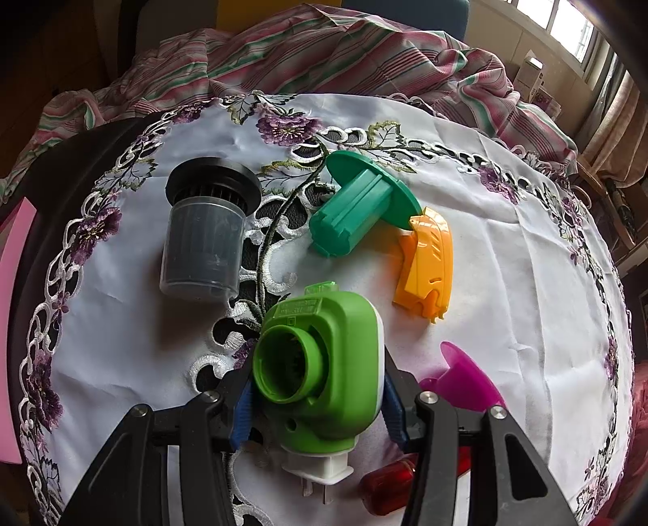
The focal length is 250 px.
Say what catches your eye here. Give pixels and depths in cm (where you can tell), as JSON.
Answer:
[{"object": "black-capped clear canister", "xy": [204, 238]}, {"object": "orange curved shell", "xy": [427, 263], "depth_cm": 13.2}, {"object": "embroidered cloth", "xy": [506, 259], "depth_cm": 16.7}, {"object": "green flanged spool", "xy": [356, 214], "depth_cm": 13.0}, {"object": "magenta funnel", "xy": [465, 372], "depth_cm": 9.1}]

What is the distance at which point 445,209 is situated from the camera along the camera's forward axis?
0.18m

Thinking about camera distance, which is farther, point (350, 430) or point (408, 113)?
point (408, 113)

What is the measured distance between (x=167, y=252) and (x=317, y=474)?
12.0 centimetres

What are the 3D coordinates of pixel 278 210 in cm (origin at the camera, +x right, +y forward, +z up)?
(-2.8, 16.5, 5.0)

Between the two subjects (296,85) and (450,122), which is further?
(296,85)

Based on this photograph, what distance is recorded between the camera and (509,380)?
0.12m

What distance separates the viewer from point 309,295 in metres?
0.10

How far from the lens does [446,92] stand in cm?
25.7

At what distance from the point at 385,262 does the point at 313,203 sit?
0.215ft

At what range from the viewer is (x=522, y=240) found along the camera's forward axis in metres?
0.18

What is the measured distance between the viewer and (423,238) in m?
0.14

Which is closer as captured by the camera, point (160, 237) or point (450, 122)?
point (160, 237)

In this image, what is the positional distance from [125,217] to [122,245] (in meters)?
0.03

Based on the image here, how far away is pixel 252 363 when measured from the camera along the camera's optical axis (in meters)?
0.10

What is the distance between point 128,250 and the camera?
138 mm

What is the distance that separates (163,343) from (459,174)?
0.28 m

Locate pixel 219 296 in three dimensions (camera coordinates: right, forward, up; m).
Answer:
(-0.049, 0.117, -0.007)
